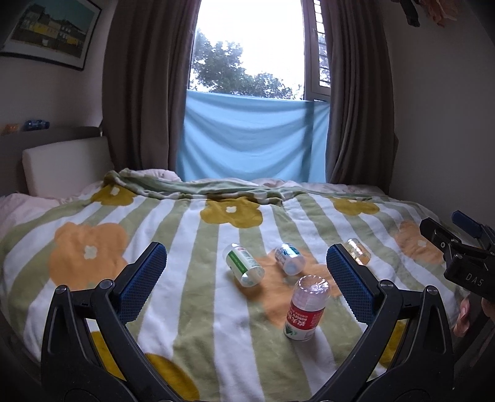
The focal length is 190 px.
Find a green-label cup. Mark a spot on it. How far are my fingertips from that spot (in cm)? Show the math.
Where the fingertips would meet: pixel (246, 240), depth ≈ 13.1 cm
Green-label cup: pixel (244, 264), depth ≈ 38.4 cm
Forward = object depth - fingertip depth = 38.4 - 13.1 = 25.3 cm
Right of the fingertips ≈ -0.6 cm
Down from the fingertips ≈ 12.2 cm
Total distance = √(forward² + right² + down²) = √(25.3² + (-0.6)² + 12.2²) = 28.1 cm
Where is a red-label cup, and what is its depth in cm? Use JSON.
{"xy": [306, 305], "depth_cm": 22.9}
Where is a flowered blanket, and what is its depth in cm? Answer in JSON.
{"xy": [185, 309], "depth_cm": 30.8}
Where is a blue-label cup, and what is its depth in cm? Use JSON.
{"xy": [289, 258], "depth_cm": 42.0}
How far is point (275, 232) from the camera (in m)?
0.604
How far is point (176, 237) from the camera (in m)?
0.526
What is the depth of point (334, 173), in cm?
120.8
